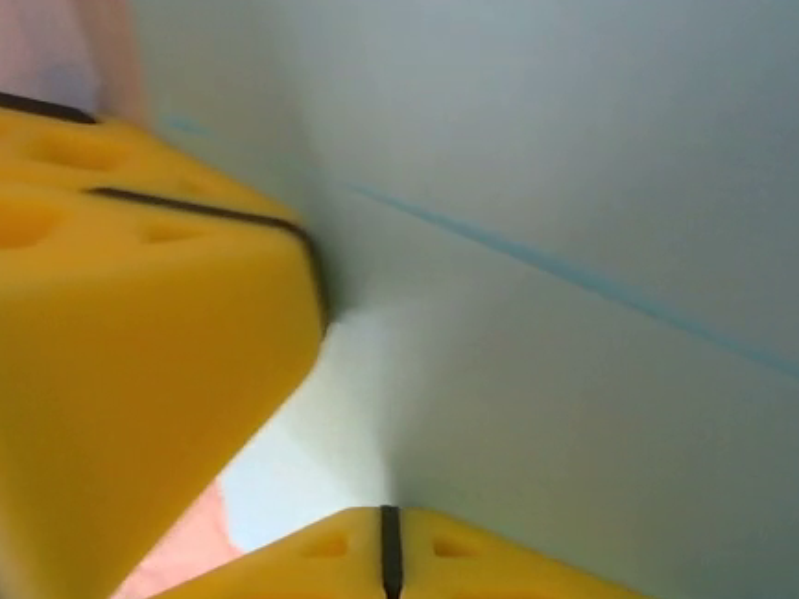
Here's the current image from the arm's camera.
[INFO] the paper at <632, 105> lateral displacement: Right: 0.6 in.
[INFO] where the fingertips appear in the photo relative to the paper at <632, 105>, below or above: Below.
